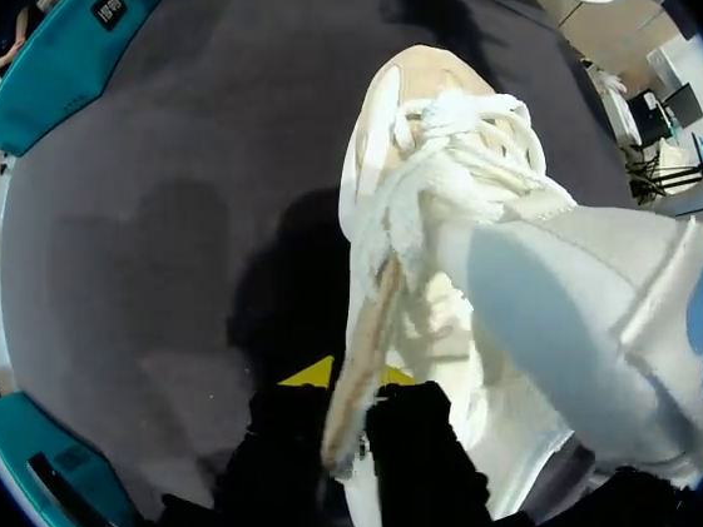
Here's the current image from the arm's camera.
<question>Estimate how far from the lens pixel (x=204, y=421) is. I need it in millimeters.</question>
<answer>144 millimeters.</answer>
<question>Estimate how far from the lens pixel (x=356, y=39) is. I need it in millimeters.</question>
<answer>164 millimeters.</answer>
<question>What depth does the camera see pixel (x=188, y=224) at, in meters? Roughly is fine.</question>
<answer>0.15 meters.</answer>
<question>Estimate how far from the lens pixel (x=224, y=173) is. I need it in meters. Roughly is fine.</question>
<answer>0.15 meters.</answer>
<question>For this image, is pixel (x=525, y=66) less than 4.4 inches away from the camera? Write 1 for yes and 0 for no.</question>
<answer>0</answer>
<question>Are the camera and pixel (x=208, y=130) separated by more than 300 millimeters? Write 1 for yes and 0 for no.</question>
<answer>0</answer>
